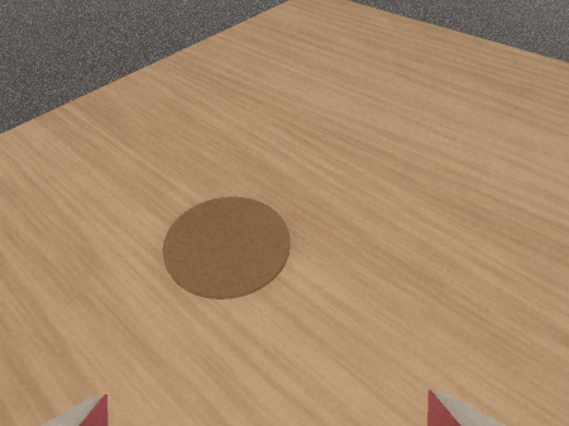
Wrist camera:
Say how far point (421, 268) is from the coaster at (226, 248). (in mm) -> 145 millimeters
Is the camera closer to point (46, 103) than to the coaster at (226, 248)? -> nope
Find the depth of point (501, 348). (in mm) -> 259 millimeters
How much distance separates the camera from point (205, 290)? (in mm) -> 283 millimeters
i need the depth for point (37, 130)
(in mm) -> 422 millimeters
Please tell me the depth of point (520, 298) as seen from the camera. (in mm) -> 283 millimeters
